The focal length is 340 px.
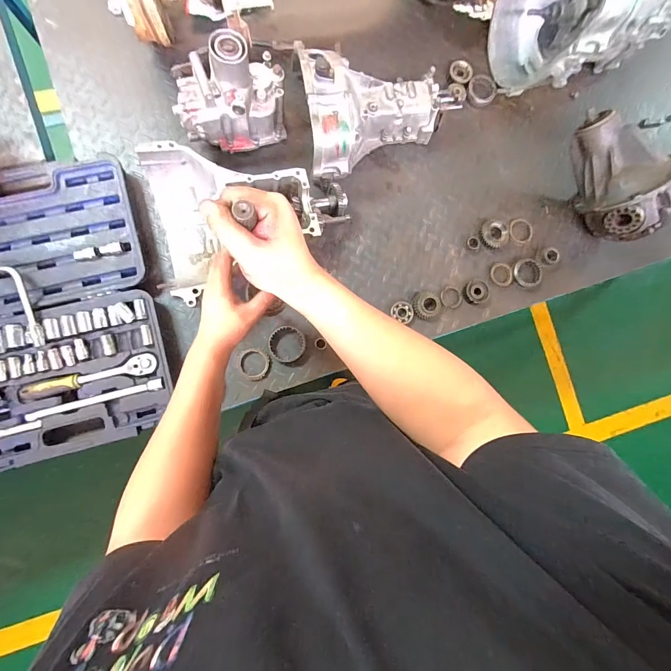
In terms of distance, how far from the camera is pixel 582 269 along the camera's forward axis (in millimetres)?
853

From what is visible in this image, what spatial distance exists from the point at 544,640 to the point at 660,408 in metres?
1.91

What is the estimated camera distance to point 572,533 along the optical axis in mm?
187

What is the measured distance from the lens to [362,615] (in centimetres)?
16.8

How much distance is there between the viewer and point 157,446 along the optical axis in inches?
15.30

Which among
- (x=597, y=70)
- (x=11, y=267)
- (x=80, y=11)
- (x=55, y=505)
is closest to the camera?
(x=11, y=267)

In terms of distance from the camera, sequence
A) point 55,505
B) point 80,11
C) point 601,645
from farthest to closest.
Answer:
point 55,505
point 80,11
point 601,645

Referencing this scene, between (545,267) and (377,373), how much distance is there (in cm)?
68.2

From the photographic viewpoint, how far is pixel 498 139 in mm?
853

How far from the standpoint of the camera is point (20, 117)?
0.70m

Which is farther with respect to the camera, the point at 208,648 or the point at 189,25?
the point at 189,25

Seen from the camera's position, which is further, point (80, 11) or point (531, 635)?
point (80, 11)

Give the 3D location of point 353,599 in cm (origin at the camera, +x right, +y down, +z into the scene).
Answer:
(0.9, 13.7, 17.5)

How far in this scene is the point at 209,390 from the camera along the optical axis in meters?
0.42

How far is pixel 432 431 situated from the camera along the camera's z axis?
31.0 centimetres

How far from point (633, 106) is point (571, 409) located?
111.7 centimetres

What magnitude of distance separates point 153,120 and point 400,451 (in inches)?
33.52

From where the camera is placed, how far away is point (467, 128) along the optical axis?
831 mm

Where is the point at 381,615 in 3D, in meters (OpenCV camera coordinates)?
(0.022, 0.138, 0.167)

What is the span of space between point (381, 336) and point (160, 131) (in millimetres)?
747

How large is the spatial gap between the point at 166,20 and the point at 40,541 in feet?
6.13

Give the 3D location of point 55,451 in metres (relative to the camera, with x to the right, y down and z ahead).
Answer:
(-0.536, 0.221, 0.646)

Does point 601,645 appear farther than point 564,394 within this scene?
No
